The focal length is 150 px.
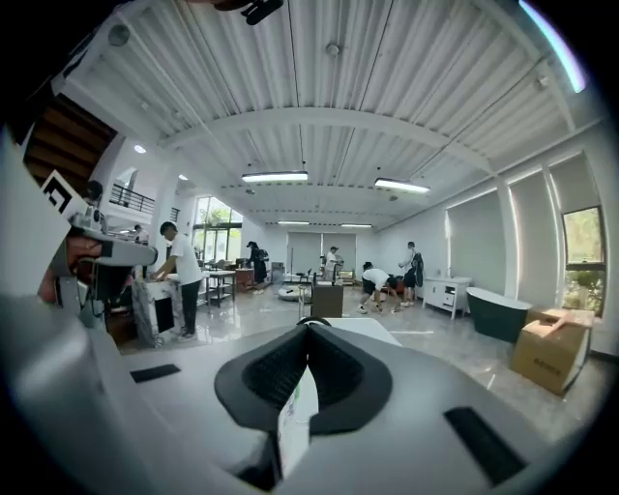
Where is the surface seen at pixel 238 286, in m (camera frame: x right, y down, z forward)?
(-2.494, 1.324, 4.641)

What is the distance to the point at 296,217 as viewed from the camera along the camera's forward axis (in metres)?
4.882

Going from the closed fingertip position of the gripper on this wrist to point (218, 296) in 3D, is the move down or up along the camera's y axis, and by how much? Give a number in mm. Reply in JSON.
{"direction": "down", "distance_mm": 1035}

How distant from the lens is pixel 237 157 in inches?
82.69

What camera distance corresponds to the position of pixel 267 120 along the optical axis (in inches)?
50.69

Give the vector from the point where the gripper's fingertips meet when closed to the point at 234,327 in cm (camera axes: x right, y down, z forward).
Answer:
(-120.6, 120.8, 189.4)

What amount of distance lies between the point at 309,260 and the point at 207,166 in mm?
4064

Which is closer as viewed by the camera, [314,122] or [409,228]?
[314,122]

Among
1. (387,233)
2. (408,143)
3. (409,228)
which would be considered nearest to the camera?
(408,143)

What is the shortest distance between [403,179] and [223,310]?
466.2 cm

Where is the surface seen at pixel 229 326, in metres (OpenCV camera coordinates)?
(-1.306, 1.261, 2.007)

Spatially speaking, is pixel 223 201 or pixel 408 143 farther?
pixel 223 201

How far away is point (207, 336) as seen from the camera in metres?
1.566

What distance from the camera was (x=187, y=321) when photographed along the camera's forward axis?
4.845ft

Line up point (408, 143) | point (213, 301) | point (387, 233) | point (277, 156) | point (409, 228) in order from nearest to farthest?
1. point (408, 143)
2. point (277, 156)
3. point (213, 301)
4. point (409, 228)
5. point (387, 233)

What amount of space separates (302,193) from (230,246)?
128.44 inches

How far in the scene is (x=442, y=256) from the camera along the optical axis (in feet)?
9.812

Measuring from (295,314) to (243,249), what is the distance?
10.688 feet

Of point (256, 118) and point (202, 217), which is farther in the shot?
point (202, 217)

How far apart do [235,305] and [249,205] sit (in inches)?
115.22

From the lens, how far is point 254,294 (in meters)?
4.170

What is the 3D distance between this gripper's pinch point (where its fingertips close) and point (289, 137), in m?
2.369

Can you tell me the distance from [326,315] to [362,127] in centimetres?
257.0

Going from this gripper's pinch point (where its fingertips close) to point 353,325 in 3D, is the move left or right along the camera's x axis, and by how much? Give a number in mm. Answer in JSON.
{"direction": "right", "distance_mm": 394}

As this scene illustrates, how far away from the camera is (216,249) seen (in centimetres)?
482.7

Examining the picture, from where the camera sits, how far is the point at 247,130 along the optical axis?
1.567 m

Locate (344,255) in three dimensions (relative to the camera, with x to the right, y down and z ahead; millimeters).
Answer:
(1267, 268, 5264)
